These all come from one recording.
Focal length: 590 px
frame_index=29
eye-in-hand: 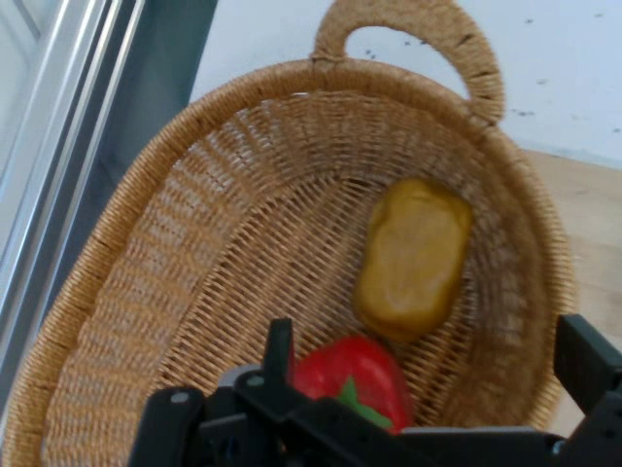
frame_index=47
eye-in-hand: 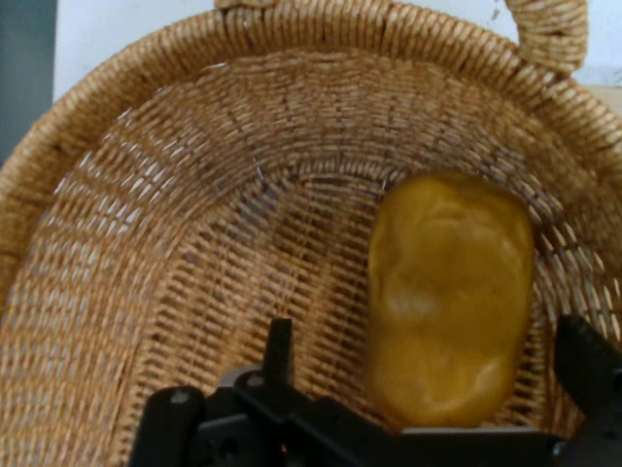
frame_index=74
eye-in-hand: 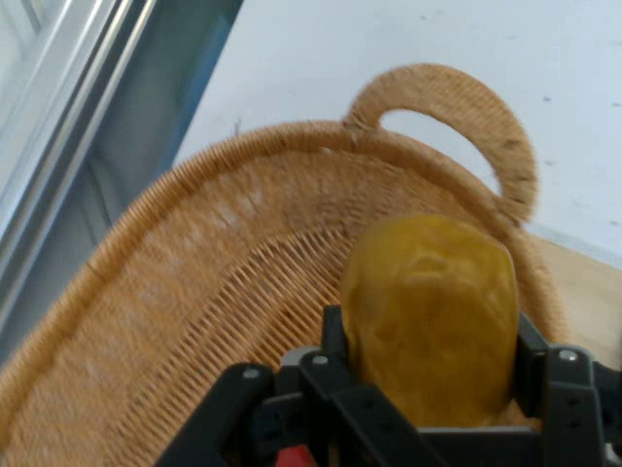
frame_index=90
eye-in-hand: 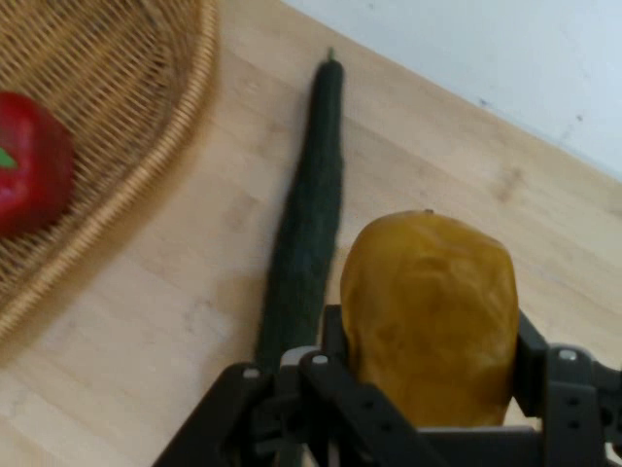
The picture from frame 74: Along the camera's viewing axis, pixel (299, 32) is 46 cm out.
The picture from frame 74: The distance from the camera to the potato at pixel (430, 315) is 15 cm.
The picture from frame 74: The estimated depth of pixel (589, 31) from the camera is 40 cm.
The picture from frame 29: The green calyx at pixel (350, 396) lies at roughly 29 cm from the camera.
